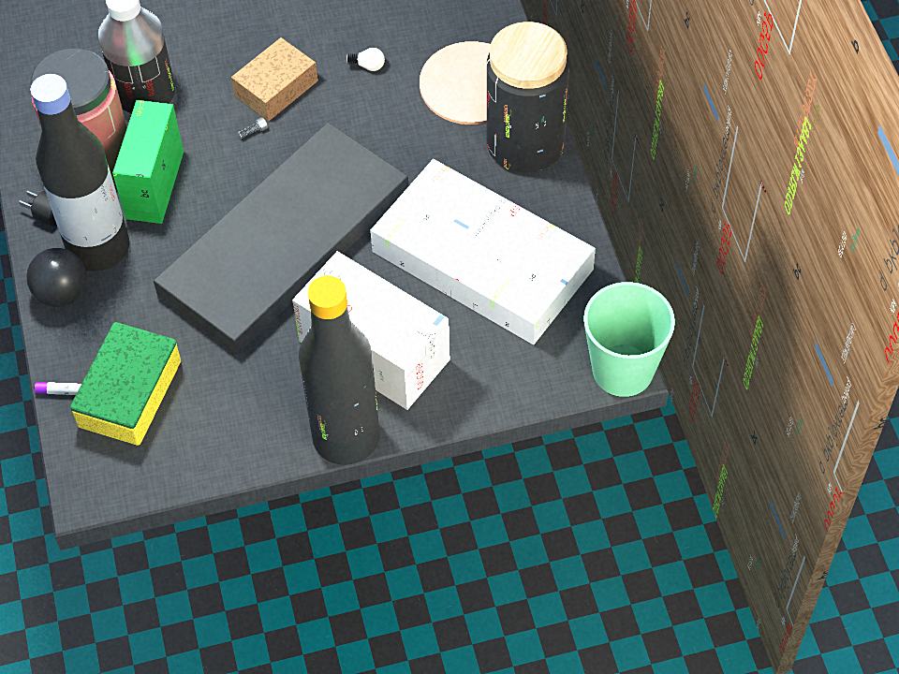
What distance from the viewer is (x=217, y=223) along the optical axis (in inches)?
67.47

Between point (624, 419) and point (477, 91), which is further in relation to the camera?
point (624, 419)

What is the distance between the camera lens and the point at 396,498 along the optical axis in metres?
2.483

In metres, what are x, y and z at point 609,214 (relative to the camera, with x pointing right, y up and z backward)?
(0.234, 0.179, -2.678)

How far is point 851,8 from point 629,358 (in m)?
0.367

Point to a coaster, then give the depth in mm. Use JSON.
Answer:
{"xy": [457, 82], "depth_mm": 1825}

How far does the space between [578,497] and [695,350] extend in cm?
27.1

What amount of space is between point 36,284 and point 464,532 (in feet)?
3.085

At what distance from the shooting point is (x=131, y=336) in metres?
1.635

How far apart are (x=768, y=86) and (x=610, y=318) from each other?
36.4 centimetres

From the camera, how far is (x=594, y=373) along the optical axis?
1.636 meters

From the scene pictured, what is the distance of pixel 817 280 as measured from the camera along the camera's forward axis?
1828mm

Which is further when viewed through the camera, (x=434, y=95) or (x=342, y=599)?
(x=342, y=599)

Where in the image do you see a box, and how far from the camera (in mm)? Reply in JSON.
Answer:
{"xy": [389, 329], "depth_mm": 1594}

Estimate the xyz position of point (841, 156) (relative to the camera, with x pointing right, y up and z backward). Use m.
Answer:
(0.360, 0.166, -1.682)

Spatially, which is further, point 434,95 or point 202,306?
point 434,95

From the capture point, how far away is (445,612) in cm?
239.3

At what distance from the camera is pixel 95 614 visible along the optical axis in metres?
2.400

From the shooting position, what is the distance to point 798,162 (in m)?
1.803
